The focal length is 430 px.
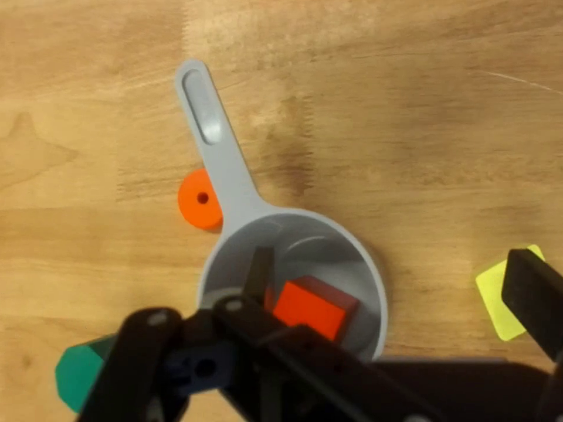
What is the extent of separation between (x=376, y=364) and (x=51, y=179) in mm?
290

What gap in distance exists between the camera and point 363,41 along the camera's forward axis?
23.5 cm

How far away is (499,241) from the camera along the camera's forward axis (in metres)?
0.20

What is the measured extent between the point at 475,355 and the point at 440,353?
1.7 cm

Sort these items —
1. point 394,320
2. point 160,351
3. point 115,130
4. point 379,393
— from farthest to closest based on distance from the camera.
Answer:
point 115,130, point 394,320, point 160,351, point 379,393

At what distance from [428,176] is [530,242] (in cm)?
5.8

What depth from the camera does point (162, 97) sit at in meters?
0.28

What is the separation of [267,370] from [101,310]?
0.760 ft

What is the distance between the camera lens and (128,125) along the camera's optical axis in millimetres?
291

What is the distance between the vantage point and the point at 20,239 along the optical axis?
0.32 meters

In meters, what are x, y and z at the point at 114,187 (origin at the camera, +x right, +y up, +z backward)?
(-0.111, 0.016, -0.293)

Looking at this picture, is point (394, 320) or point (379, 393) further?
point (394, 320)

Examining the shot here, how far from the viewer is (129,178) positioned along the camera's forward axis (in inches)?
11.37

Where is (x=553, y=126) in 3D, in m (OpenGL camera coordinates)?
(0.130, 0.040, -0.199)

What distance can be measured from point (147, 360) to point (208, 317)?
0.03 meters

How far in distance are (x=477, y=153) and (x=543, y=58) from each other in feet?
0.18

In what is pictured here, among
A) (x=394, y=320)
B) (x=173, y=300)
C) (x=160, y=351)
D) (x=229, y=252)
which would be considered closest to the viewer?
(x=160, y=351)

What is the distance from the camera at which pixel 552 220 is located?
0.20 meters

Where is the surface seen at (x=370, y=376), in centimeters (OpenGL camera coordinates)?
(1.7, -3.1, -8.0)

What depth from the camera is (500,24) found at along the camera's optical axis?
0.21 metres

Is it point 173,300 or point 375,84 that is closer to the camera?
point 375,84

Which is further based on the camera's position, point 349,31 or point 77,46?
point 77,46

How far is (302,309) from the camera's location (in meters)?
0.20
